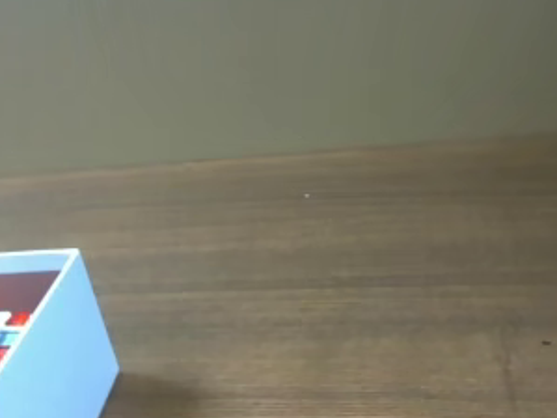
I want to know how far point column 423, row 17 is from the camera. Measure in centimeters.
55.1 cm
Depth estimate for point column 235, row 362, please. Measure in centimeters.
38.0 cm
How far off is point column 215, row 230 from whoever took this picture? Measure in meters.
0.522 m
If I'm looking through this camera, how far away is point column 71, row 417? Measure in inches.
12.7 in
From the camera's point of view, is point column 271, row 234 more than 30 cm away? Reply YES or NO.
YES
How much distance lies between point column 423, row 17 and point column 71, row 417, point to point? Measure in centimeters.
43.9 cm
